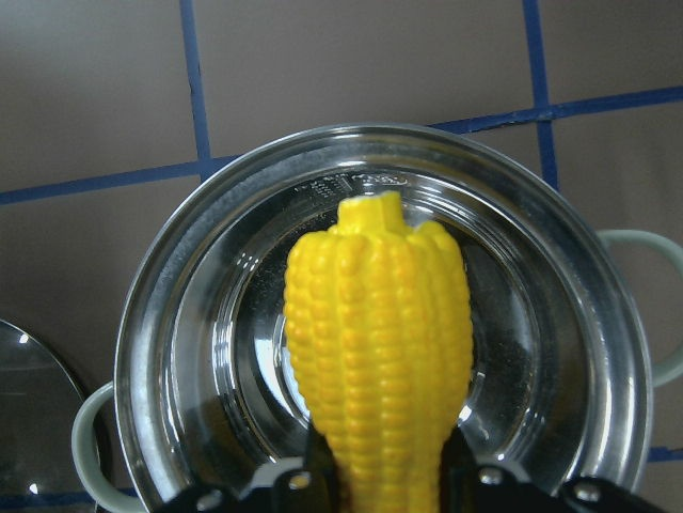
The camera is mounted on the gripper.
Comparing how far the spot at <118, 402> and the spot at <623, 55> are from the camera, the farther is the spot at <623, 55>.
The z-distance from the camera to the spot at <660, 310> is 33 centimeters.
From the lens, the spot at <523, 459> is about 26 centimeters away.
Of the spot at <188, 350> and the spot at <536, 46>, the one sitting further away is the spot at <536, 46>.
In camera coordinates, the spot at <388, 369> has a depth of 12 centimeters.
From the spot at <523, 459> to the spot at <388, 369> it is 18 centimeters.
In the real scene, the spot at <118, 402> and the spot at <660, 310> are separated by 33 centimeters, point to point.
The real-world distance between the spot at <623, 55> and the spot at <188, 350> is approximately 33 centimeters.
